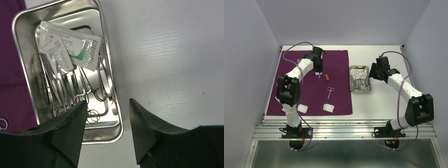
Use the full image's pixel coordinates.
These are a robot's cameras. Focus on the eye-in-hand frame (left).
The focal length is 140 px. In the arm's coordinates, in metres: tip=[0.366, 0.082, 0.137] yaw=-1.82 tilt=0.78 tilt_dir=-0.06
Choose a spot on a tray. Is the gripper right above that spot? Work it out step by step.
Tray: pixel (21, 52)
Where the gripper would land: (117, 92)
Error right in the picture: about -0.167 m
Error up in the picture: about 0.067 m
Picture right, in the arm's axes = (cos(yaw), sin(yaw)) = (cos(-1.82), sin(-1.82)) = (-0.247, -0.969)
Picture up, in the arm's axes = (-sin(yaw), cos(yaw)) = (0.969, -0.247)
Move = error right * picture right + error up * picture up = -0.167 * (-0.247, -0.969) + 0.067 * (0.969, -0.247) = (0.106, 0.145) m
Goal = tip + move = (0.366, 0.082) + (0.106, 0.145) = (0.472, 0.227) m
Length of the move = sqrt(0.106^2 + 0.145^2) = 0.180 m
Lined up (within 0.02 m)? 0.180 >= 0.02, so no
